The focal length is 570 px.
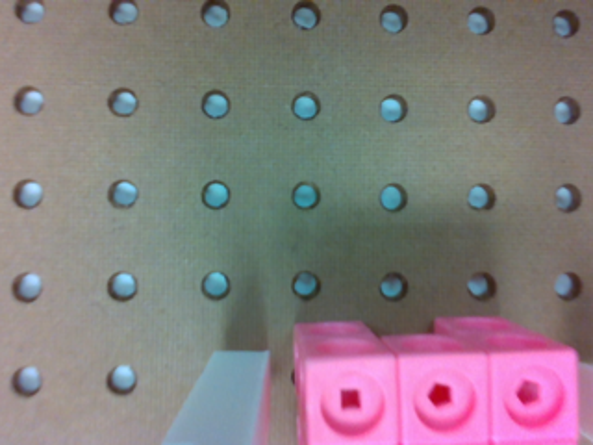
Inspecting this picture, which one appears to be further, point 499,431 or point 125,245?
point 125,245

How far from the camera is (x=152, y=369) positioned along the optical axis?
158 mm

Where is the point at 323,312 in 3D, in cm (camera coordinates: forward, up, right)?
(16.1, -2.6, 0.7)

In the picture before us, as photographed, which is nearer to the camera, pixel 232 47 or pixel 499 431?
pixel 499 431

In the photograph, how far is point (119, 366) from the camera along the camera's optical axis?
0.518ft

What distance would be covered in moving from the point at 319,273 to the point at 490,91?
72 mm

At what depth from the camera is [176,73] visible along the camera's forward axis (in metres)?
0.159

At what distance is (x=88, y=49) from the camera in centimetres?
15.8

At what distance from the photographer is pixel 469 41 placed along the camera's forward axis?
16.5 cm

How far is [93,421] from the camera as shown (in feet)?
0.515

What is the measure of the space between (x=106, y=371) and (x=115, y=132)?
6.6 cm

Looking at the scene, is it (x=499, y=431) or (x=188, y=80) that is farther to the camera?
(x=188, y=80)

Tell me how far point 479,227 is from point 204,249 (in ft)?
0.258

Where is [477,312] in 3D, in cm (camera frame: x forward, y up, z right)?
(16.4, -2.6, 5.1)

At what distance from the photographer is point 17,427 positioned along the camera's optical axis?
0.156m

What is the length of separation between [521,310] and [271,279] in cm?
7.3

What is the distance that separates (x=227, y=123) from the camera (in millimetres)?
160

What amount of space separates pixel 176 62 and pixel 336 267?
0.073m

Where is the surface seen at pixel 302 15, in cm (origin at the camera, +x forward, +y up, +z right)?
(16.4, 5.9, 0.1)

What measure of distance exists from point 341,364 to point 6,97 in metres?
0.115

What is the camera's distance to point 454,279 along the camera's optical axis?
6.45 inches
